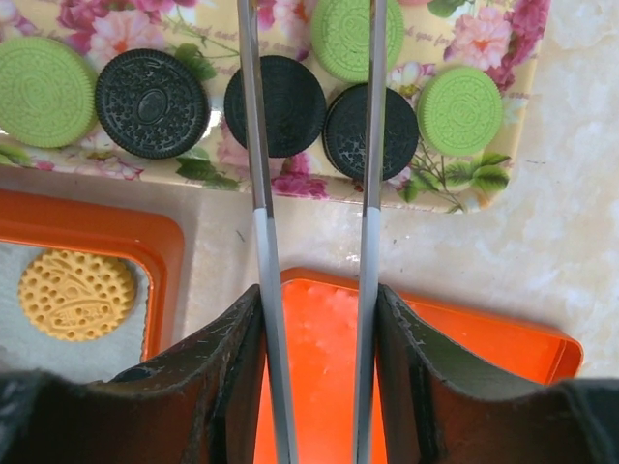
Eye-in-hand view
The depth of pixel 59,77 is 18cm.
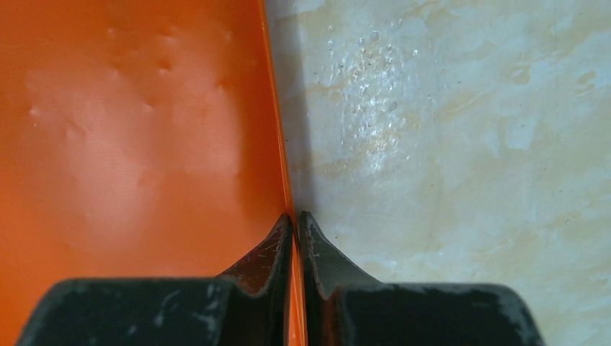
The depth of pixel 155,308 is 3cm.
